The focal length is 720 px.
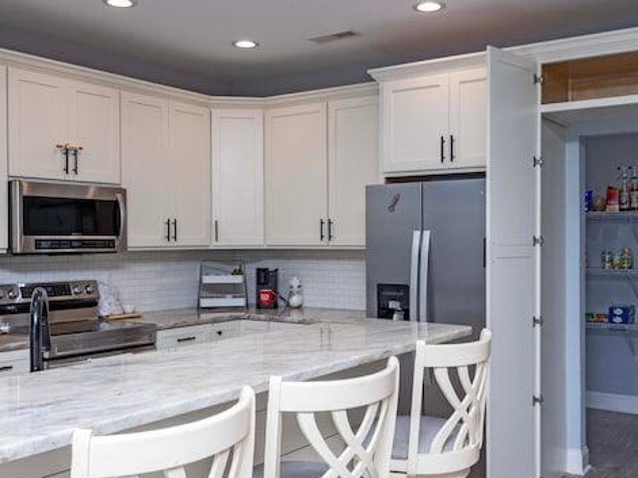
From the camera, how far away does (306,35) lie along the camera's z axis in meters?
4.42

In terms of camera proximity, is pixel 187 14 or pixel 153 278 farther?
pixel 153 278

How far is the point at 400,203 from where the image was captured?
403 cm

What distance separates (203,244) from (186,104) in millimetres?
948

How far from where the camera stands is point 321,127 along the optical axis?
4846mm

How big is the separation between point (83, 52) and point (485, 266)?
9.60ft

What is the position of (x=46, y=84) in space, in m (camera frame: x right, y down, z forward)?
(-1.50, -0.85, 4.01)

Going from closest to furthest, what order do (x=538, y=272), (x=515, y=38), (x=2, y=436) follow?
(x=2, y=436) → (x=538, y=272) → (x=515, y=38)

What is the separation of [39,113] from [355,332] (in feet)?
7.66

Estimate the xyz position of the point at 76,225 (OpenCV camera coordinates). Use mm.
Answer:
(-1386, -77, 4147)

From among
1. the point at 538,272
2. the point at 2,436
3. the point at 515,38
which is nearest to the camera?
the point at 2,436

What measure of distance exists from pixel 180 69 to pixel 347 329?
3.21 meters

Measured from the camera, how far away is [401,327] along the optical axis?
9.45 feet

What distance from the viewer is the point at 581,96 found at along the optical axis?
4.16m

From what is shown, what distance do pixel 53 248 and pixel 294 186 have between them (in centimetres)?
166

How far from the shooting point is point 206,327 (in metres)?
4.59

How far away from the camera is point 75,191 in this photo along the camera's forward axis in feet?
13.5

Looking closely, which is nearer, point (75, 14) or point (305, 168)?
point (75, 14)

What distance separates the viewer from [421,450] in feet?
7.65

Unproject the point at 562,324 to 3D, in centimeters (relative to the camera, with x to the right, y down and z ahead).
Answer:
(144, 50, 418)

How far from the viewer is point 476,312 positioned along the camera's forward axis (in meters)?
3.75

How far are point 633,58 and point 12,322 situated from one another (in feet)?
12.2

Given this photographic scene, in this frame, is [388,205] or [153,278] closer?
[388,205]
